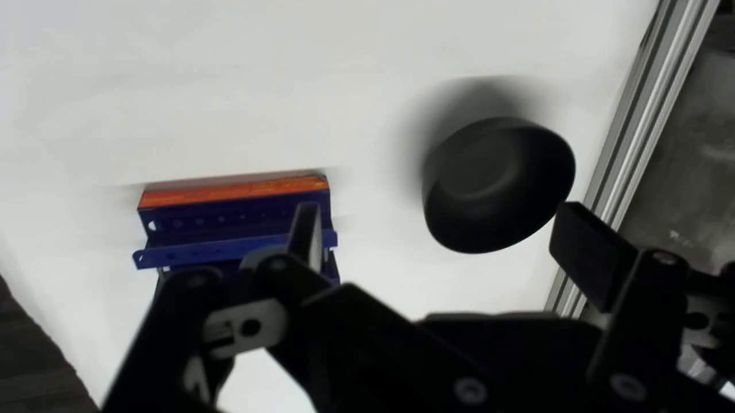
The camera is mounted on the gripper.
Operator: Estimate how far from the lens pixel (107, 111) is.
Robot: 37.7 cm
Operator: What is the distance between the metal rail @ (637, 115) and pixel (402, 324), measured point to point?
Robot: 49.5 cm
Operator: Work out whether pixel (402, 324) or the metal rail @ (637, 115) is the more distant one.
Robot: the metal rail @ (637, 115)
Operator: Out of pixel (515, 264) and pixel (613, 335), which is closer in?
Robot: pixel (613, 335)
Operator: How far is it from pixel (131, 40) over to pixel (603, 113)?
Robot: 47.8 cm
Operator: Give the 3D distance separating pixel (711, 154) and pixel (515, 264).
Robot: 24.4 cm
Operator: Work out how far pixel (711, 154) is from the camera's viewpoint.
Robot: 45.2 cm
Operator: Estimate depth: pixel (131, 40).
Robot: 35.2 cm
